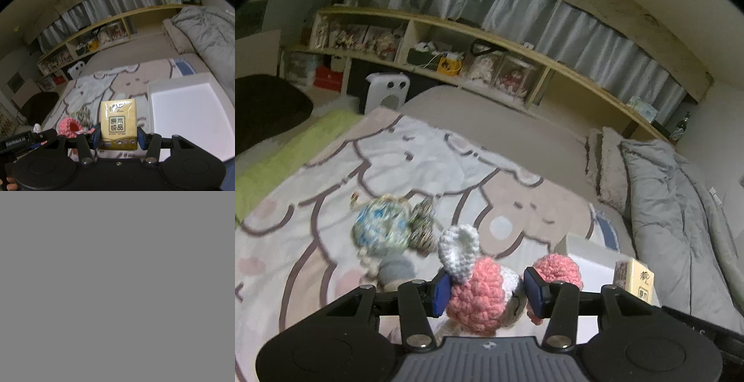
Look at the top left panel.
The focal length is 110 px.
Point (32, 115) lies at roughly 861 mm from the camera.
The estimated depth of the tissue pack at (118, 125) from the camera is 123 mm.
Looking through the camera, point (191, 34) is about 442 mm away.
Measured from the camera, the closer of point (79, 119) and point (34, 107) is point (79, 119).
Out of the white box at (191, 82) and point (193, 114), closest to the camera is point (193, 114).
